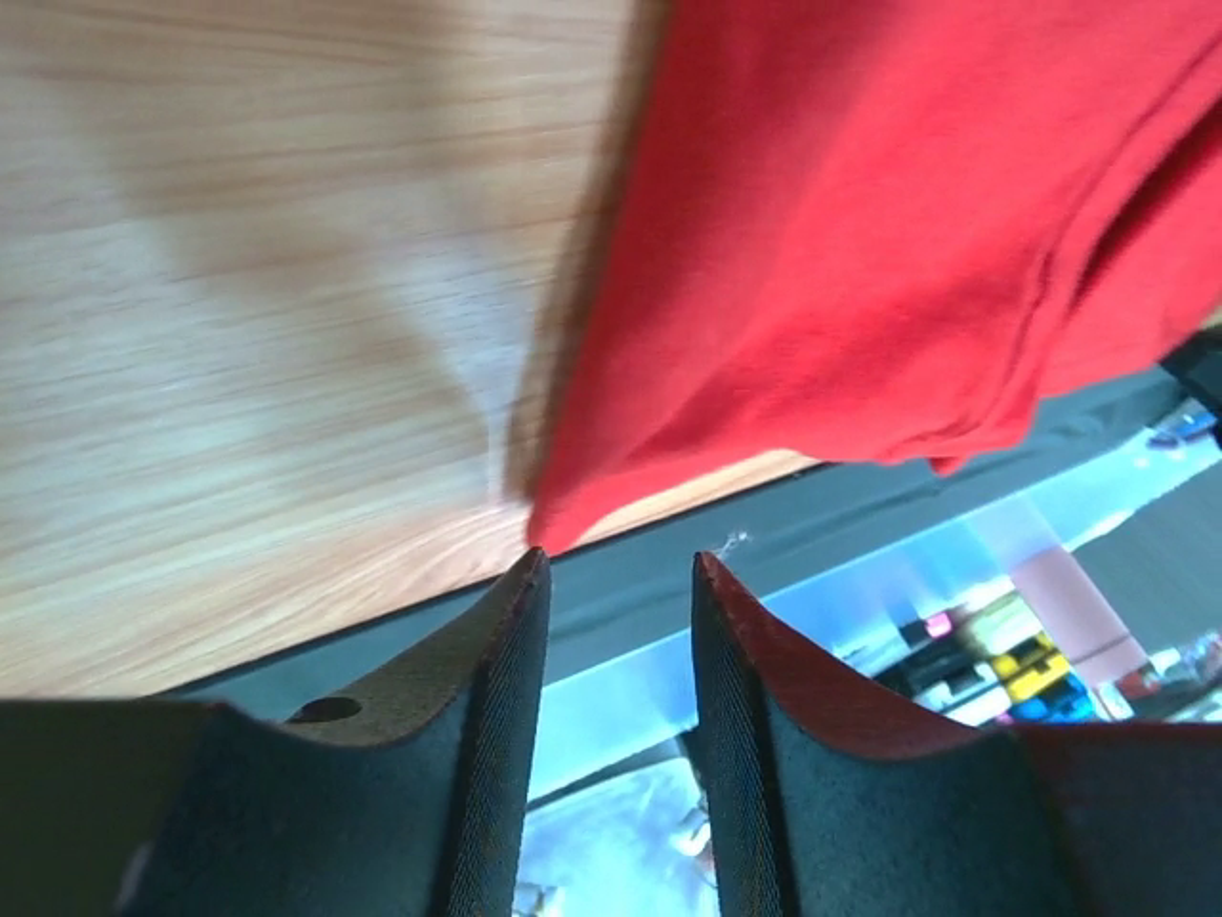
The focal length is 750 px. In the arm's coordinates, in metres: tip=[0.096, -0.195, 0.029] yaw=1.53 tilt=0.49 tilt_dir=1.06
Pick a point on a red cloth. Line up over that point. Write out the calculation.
Red cloth: at (909, 220)
Spot straight below the gripper: (585, 499)
Error right in the picture ≈ 0.059 m
Error up in the picture ≈ 0.054 m
Picture right, in the arm's axes = (cos(yaw), sin(yaw)) = (cos(1.53), sin(1.53)) = (0.041, 0.999)
Picture up, in the arm's axes = (-sin(yaw), cos(yaw)) = (-0.999, 0.041)
Move = error right × picture right + error up × picture up = 0.059 × (0.041, 0.999) + 0.054 × (-0.999, 0.041) = (-0.052, 0.061) m
Goal = tip + move = (0.096, -0.195) + (-0.052, 0.061) = (0.044, -0.134) m
Length of the move = √((-0.052)² + 0.061²) = 0.080 m
Lined up before the move (within 0.02 m)? 0.080 ≥ 0.02, so no
